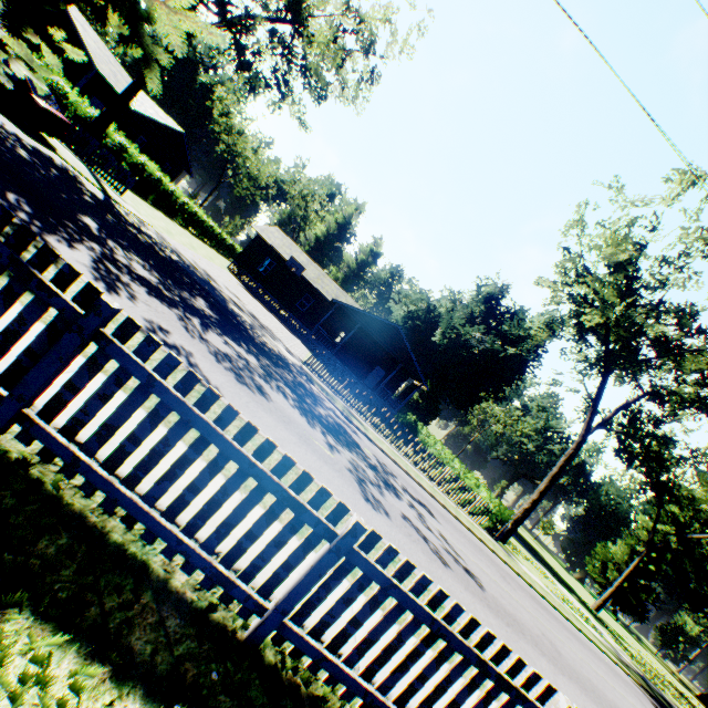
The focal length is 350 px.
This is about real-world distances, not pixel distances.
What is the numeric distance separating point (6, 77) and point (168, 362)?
4105mm

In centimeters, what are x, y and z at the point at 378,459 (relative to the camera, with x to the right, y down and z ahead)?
(94, 401, 1342)

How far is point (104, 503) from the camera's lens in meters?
2.69

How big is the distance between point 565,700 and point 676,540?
154 feet

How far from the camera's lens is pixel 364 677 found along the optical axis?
2959mm

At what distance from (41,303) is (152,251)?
1157cm

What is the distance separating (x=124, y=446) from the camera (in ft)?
8.77

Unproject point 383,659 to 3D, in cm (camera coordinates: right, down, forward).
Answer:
(25, 256, 296)

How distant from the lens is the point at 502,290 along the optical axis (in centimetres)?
4853

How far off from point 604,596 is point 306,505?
49.9 meters

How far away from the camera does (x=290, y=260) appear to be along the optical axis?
106 ft

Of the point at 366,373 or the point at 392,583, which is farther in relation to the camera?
the point at 366,373

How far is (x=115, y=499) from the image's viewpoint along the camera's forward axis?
8.71 ft

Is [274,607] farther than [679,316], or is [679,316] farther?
[679,316]

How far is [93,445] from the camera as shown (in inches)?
105

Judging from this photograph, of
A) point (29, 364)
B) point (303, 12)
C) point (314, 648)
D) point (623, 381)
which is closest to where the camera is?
point (29, 364)

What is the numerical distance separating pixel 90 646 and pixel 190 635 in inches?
26.8

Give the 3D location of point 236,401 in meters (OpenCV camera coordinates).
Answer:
(-2.32, 0.92, 6.96)

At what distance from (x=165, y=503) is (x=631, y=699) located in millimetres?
18770

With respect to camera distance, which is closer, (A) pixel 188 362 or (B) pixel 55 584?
(B) pixel 55 584

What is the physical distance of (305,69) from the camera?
63.9 feet

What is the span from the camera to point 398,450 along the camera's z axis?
19328mm

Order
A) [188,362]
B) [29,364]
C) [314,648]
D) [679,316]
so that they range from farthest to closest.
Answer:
[679,316] → [188,362] → [314,648] → [29,364]
